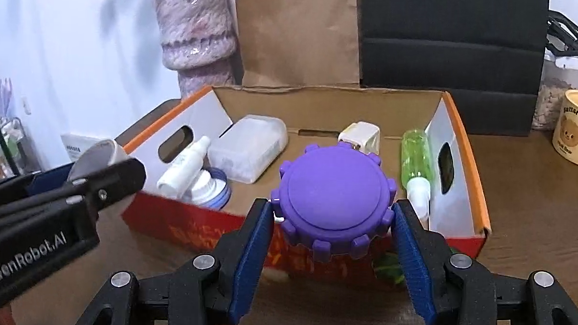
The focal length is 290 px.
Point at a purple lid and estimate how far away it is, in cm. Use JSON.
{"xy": [335, 196], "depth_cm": 11.4}
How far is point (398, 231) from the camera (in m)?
0.106
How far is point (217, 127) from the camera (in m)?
0.390
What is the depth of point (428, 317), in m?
0.062
